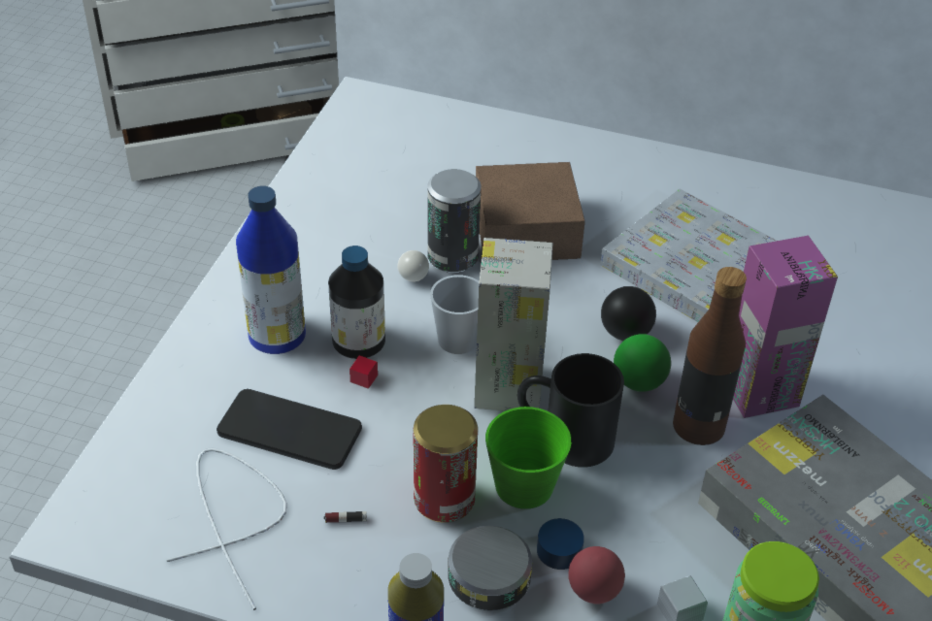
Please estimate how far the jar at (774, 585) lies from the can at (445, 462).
Approx. 0.34 meters

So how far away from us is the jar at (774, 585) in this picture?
Approx. 1.20 meters

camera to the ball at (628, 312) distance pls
Approx. 1.56 meters

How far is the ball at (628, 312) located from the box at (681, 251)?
Approx. 0.17 meters

